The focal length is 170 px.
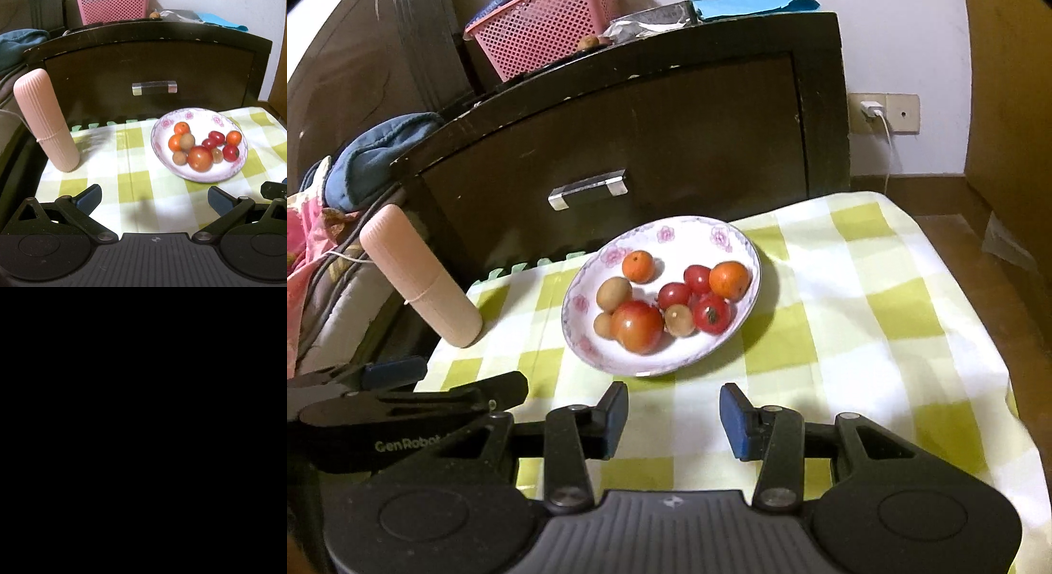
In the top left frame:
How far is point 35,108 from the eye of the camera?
19.1cm

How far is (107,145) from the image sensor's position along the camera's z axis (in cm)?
34.2

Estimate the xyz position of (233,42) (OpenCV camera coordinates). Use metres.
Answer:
(0.181, -0.213, 0.259)

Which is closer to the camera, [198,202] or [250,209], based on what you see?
[250,209]

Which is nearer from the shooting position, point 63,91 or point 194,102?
point 63,91

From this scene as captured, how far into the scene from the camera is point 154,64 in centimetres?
30.3

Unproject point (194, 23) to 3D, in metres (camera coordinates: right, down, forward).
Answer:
(0.090, -0.228, 0.240)

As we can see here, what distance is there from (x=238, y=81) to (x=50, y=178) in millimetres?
464

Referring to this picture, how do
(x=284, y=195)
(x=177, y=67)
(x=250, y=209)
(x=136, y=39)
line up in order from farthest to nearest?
(x=177, y=67)
(x=136, y=39)
(x=284, y=195)
(x=250, y=209)

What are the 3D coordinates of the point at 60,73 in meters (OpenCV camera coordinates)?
(-0.180, -0.149, 0.300)

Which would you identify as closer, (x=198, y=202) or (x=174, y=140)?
(x=198, y=202)

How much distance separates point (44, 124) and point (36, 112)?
0.080 ft

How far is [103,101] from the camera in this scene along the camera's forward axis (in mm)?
358

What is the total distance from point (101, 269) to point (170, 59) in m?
0.337

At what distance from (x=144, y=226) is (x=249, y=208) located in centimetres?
18.1

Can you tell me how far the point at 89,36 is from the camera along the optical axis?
0.251 meters

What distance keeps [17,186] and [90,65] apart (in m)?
0.284

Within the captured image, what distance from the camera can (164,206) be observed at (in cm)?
24.5

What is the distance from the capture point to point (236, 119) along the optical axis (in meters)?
0.357

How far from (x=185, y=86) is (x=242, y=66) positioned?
0.146 metres

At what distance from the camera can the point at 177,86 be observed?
33.8 cm

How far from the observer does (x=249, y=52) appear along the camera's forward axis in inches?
10.64

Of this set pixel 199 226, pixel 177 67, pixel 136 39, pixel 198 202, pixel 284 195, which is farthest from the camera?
pixel 177 67
